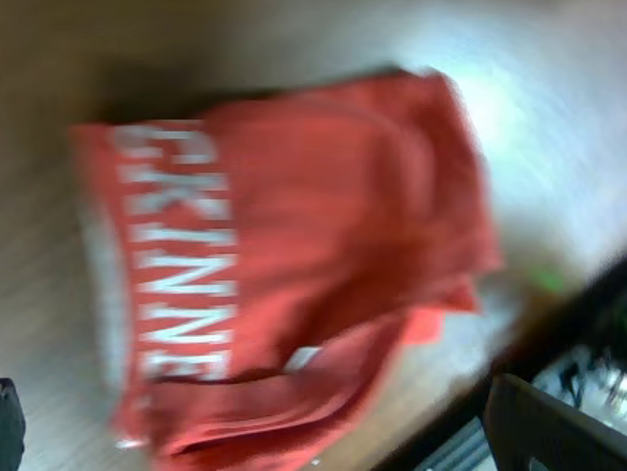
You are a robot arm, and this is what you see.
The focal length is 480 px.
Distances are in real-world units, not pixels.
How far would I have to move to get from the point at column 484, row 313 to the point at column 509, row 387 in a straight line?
about 33.8 centimetres
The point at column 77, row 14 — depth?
about 21.1 centimetres
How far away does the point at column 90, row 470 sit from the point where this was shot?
about 29.9 centimetres
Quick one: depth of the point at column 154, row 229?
about 20.8 centimetres
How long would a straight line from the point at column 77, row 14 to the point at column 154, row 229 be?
about 10.8 centimetres
